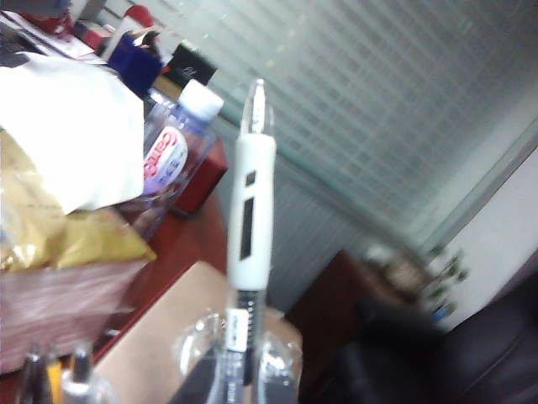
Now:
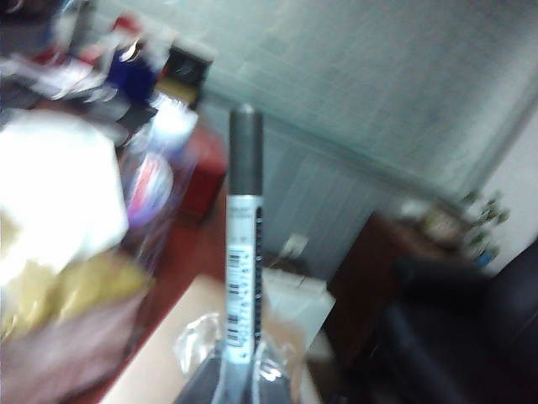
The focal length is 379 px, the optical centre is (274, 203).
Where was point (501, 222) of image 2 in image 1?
[461, 280]
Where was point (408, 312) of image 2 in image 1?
[364, 354]
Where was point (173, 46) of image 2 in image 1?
[180, 46]
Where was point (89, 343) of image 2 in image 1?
[74, 309]
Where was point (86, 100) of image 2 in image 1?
hidden
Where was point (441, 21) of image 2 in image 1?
[434, 81]
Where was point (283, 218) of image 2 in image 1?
hidden
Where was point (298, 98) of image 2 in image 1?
[291, 124]
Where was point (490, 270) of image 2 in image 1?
[445, 325]
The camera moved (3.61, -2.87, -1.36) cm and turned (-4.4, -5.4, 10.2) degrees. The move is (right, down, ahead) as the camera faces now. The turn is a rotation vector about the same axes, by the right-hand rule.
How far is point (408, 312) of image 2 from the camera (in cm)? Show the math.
Match in image 1: (364, 354)
Lens distortion: small
Without the rotation = (364, 354) rotated by (4.4, 5.4, -10.2) degrees = (423, 304)
Shift in x = 423 − 408 = 15 px
Pixels from centre = 423 − 274 = 149 px
Depth = (focal length × move right − pixels from centre × move ahead) / shift = (379 × 3.61 − 149 × (-1.36)) / 15 = (1368.19 − (-202.64)) / 15 = 1570.83 / 15 = 104.7 cm
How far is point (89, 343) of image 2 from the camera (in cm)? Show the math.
Match in image 1: (74, 309)
Lens distortion: small
Without the rotation = (74, 309) rotated by (4.4, 5.4, -10.2) degrees = (139, 303)
Shift in x = 139 − 89 = 50 px
Pixels from centre = 139 − 274 = -135 px
Depth = (focal length × move right − pixels from centre × move ahead) / shift = (379 × 3.61 − (-135) × (-1.36)) / 50 = (1368.19 − 183.6) / 50 = 1184.59 / 50 = 23.7 cm
